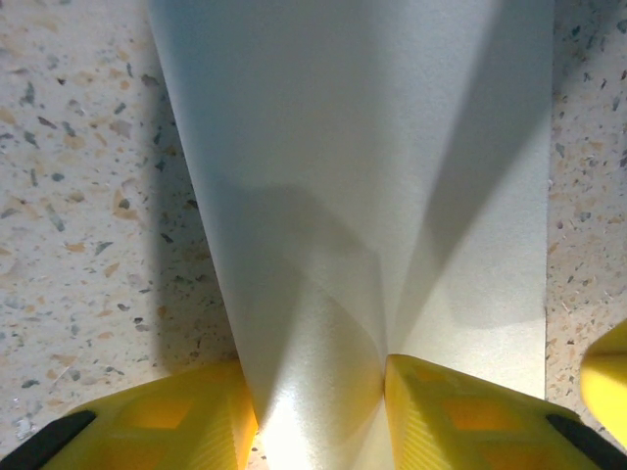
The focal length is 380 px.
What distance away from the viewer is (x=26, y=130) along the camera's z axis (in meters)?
0.066

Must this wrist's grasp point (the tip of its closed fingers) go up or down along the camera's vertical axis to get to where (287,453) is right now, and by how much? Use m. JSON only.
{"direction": "down", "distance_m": 0.023}

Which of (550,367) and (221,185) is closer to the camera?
(221,185)

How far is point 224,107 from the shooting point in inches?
2.88

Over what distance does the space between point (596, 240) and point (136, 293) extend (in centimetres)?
12.4

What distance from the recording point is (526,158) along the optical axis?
96mm

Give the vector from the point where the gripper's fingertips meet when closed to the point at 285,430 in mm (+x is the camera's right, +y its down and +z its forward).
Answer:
(-8, 16, 3)

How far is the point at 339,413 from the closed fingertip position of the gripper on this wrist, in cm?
1.4

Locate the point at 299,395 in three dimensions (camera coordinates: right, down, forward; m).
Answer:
(-0.004, 0.040, 0.094)

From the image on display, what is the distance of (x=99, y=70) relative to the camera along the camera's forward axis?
6.6cm

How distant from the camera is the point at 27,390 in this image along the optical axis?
77 millimetres

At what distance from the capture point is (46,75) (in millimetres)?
64

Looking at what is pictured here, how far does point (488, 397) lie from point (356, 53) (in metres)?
0.071

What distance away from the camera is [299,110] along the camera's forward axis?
0.253 ft

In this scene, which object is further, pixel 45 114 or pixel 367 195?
pixel 367 195

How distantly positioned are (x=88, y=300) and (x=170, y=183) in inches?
1.14

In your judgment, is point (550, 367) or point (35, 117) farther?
point (550, 367)

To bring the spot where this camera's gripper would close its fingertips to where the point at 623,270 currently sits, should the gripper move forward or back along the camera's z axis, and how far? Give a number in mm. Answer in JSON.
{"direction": "forward", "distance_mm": 24}

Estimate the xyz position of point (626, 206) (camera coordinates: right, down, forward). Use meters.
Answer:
(0.091, -0.008, 0.110)

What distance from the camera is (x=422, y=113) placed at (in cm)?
8.5

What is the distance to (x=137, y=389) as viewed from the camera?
0.237 ft

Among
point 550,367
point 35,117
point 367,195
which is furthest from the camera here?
point 550,367

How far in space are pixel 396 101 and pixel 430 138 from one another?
0.012m

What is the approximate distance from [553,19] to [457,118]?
3.3cm

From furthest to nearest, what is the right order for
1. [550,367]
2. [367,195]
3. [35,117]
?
[550,367] > [367,195] > [35,117]

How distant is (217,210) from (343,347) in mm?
45

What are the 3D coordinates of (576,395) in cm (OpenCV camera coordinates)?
(8.8, 5.4, 12.7)
